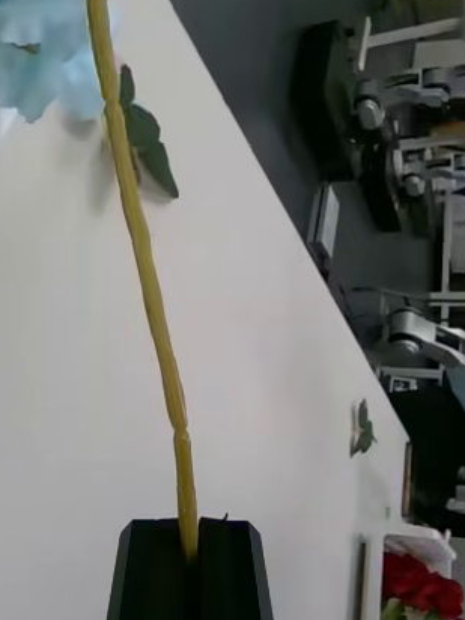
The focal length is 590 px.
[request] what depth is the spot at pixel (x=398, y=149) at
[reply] About 436.6 centimeters from the camera.
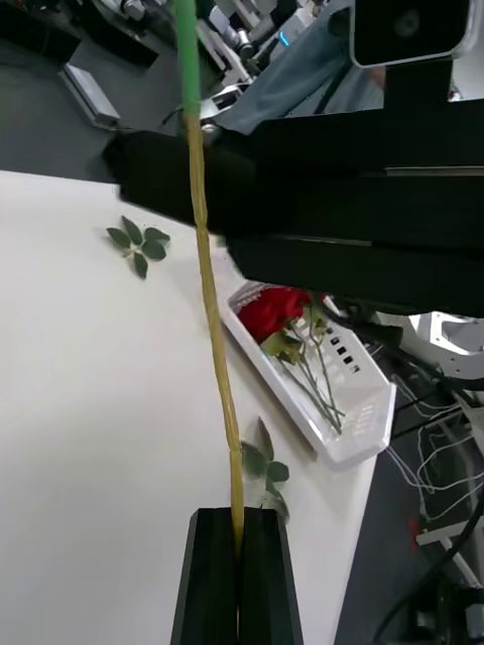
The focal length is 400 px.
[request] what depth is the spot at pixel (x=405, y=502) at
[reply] About 272.9 centimeters from the camera.
